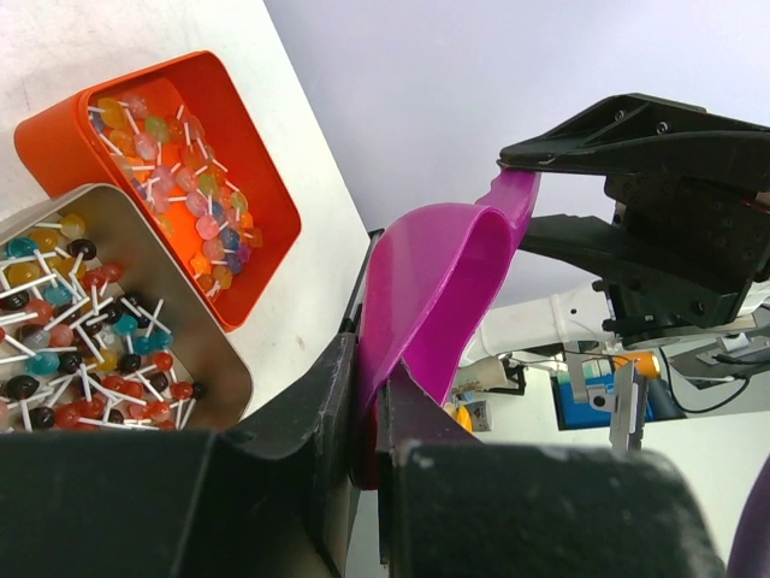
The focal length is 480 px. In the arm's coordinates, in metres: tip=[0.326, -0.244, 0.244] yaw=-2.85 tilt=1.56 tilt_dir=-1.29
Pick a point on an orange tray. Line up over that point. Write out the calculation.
Orange tray: pixel (63, 151)
Spot straight below the gripper: left of the image
Error right in the image ≈ -0.041 m (as if seen from straight overhead; perspective puts the point's pixel right of the landing spot)
Error up in the image ≈ 0.158 m
Image right, in the arm's axes = (cos(yaw), sin(yaw)) = (cos(-2.85), sin(-2.85)) = (-0.958, -0.287)
Image up, in the arm's axes = (-sin(yaw), cos(yaw)) = (0.287, -0.958)
Move = error right × image right + error up × image up = -0.041 × (-0.958, -0.287) + 0.158 × (0.287, -0.958) = (0.085, -0.140) m
Target = tip + move = (0.326, -0.244) + (0.085, -0.140) = (0.411, -0.384) m
Distance to move = √(0.085² + (-0.140)²) = 0.164 m
Already lined up (within 0.02 m)? 0.164 ≥ 0.02, so no
